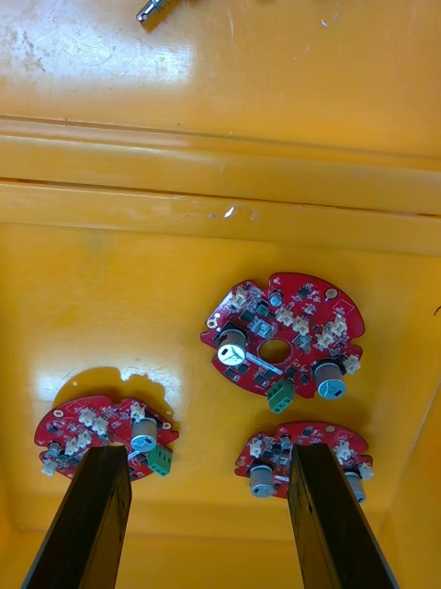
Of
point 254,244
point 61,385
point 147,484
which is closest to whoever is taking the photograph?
point 254,244

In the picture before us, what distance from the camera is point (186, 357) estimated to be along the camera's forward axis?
22.9 centimetres

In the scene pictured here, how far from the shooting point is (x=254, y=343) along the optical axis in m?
0.217

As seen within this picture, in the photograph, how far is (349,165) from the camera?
4.91 inches

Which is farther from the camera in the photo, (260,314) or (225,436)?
(225,436)

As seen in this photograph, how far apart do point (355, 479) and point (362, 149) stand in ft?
0.710

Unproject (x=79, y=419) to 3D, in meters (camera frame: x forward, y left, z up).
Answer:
(0.228, 0.084, -0.085)

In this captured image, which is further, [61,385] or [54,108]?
[61,385]

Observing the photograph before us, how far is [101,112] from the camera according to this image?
0.176 meters

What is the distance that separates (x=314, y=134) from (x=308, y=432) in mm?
180

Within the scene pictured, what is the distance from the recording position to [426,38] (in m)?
0.165

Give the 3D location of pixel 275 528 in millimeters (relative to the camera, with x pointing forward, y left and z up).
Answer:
(292, -52, -199)

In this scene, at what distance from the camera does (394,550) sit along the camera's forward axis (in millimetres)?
275

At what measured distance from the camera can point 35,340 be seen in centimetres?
22.5

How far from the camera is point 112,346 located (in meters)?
0.226

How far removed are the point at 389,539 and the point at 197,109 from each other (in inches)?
13.37

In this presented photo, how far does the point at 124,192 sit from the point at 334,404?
0.650 ft

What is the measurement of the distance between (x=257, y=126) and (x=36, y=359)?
192 mm

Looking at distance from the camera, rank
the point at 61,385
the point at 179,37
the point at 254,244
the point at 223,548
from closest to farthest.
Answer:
the point at 179,37
the point at 254,244
the point at 61,385
the point at 223,548

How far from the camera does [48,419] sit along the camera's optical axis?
9.02 inches

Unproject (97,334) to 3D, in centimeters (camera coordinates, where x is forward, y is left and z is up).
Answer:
(22.3, 7.0, -3.0)

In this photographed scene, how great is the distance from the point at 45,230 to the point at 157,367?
10.6 centimetres

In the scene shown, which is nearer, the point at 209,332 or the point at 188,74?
the point at 188,74
